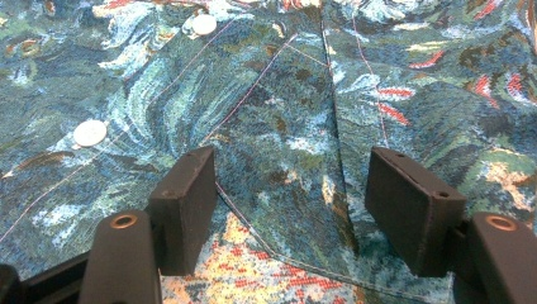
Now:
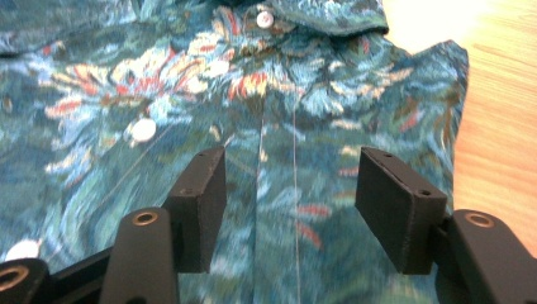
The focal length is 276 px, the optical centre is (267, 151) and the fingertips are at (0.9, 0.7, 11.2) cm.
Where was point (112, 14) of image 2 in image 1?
out of view
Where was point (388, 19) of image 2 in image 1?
out of view
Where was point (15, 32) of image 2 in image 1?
out of view
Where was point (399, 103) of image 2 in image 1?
out of view
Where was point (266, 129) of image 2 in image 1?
[328, 32]
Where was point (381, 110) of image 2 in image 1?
[450, 8]
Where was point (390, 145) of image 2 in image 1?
[465, 34]
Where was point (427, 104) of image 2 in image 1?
out of view
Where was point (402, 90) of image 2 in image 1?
out of view
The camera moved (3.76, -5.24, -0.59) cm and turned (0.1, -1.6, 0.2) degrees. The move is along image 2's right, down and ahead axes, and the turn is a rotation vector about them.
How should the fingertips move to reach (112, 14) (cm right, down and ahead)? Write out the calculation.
Match in image 1: out of view, so can't triangulate
Estimated depth: about 21.2 cm
Right of the camera: about -12.1 cm
Down from the camera: about -10.7 cm
From the fingertips = (right, down, depth) - fingertips = (-12.1, -10.7, 21.2) - (0.9, 0.7, 11.2) = (-13.0, -11.4, 10.0) cm
Would closing now pinch that exact spot? no
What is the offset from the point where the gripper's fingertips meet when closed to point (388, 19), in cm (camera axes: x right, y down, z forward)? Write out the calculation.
Match in image 1: out of view, so can't triangulate
Estimated depth: about 22.5 cm
Right of the camera = (x - centre x) * depth / focal length = (388 - 267) * 22.5 / 276 = 9.9 cm
Down from the camera = (y - centre y) * depth / focal length = (19 - 151) * 22.5 / 276 = -10.8 cm
From the fingertips = (right, down, depth) - fingertips = (9.9, -10.8, 22.5) - (0.9, 0.7, 11.2) = (9.0, -11.5, 11.3) cm
Would closing now pinch that exact spot? no
